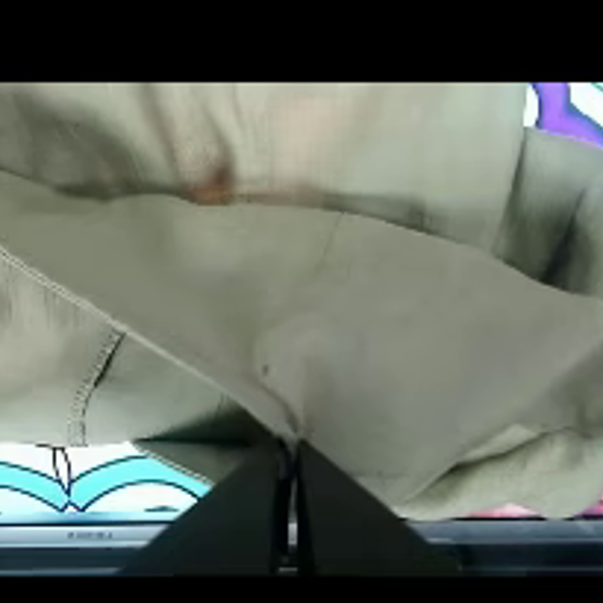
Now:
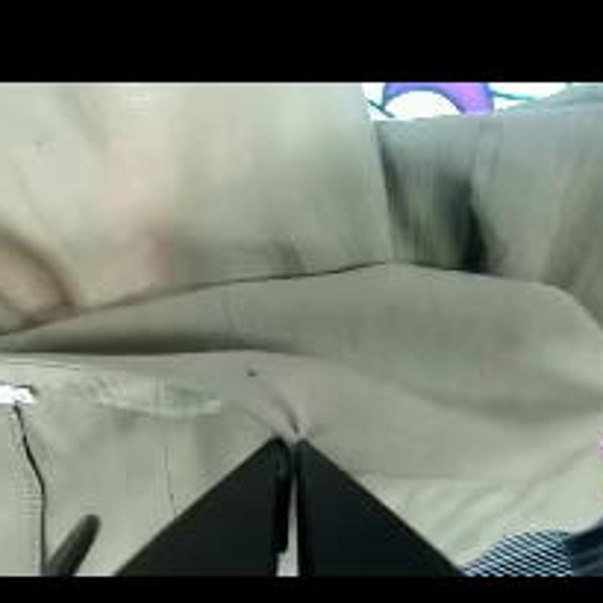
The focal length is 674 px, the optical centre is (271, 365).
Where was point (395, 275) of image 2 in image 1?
[489, 255]
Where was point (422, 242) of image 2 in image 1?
[518, 240]
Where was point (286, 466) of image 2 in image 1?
on the gripper
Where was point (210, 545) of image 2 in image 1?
on the gripper
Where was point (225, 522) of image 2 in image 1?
on the gripper
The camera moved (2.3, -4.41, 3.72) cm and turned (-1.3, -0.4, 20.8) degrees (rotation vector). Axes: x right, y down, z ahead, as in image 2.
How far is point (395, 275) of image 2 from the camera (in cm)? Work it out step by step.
Same point in image 1: (489, 255)
Lens distortion: small
With the camera's turn undone = (489, 255) rotated by (1.3, 0.4, -20.8) degrees = (439, 168)
Shift in y = 168 - 275 = -107 px
Pixels from centre = 168 - 365 = -197 px
Depth = (focal length · move down - pixels from centre · move ahead) / shift = (674 · (-4.41) - (-197) · 3.72) / (-107) = (-2972.34 - (-732.84)) / (-107) = -2239.5 / (-107) = 20.9 cm
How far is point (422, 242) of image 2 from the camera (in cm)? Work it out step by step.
Same point in image 1: (518, 240)
Lens distortion: small
With the camera's turn undone = (518, 240) rotated by (1.3, 0.4, -20.8) degrees = (461, 143)
Shift in y = 143 - 242 = -99 px
Pixels from centre = 143 - 365 = -222 px
Depth = (focal length · move down - pixels from centre · move ahead) / shift = (674 · (-4.41) - (-222) · 3.72) / (-99) = (-2972.34 - (-825.84)) / (-99) = -2146.5 / (-99) = 21.7 cm
